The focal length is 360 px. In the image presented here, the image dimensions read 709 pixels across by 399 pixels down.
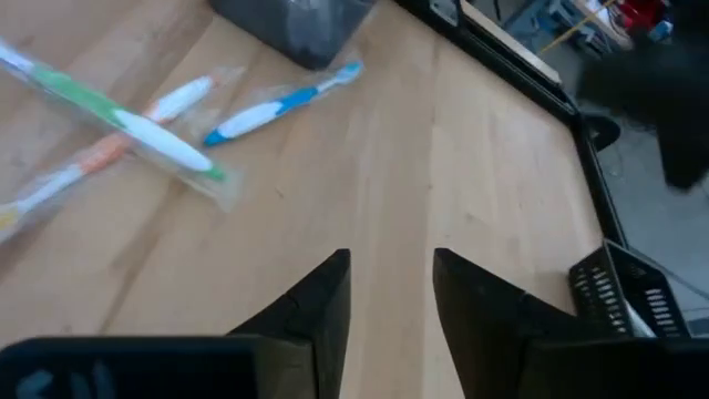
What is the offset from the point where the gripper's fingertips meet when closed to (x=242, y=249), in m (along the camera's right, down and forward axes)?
(-0.081, 0.011, 0.110)

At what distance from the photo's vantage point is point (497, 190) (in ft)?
1.330

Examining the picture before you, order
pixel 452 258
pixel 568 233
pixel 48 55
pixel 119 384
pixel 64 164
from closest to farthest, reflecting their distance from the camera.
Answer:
1. pixel 119 384
2. pixel 452 258
3. pixel 64 164
4. pixel 48 55
5. pixel 568 233

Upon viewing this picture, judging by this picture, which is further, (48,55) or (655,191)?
(655,191)

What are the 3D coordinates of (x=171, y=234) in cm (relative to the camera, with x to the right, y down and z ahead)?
(-10.6, 1.8, 20.2)

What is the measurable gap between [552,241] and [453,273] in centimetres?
38.6

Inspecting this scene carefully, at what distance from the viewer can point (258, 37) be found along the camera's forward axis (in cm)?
31.7

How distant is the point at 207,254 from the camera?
207 millimetres

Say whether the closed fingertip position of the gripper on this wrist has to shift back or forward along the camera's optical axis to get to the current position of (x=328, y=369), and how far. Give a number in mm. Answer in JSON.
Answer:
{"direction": "back", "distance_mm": 41}

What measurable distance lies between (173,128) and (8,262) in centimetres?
11.2

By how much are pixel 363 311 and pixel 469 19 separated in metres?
0.518

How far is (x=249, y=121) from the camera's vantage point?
25.9 cm

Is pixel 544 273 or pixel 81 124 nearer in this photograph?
pixel 81 124

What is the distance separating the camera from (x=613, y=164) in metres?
3.106

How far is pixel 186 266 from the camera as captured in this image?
0.198 metres

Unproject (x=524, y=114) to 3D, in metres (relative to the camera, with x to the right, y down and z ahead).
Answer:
(0.257, -0.135, 0.548)

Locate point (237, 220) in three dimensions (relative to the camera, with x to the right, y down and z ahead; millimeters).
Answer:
(-76, 11, 227)

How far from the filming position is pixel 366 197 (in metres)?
0.294

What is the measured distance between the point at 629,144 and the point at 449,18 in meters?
3.909

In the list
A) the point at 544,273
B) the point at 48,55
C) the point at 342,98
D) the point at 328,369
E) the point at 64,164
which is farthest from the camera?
the point at 544,273

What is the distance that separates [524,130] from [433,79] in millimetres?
170

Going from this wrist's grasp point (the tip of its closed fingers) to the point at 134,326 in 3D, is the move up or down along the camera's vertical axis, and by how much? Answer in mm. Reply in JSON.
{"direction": "down", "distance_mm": 42}

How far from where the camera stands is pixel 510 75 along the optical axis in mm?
567

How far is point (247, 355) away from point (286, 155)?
0.810 feet

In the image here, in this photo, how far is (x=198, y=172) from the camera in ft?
0.709

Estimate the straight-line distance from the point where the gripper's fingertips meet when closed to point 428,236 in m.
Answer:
0.207

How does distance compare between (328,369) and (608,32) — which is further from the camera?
(608,32)
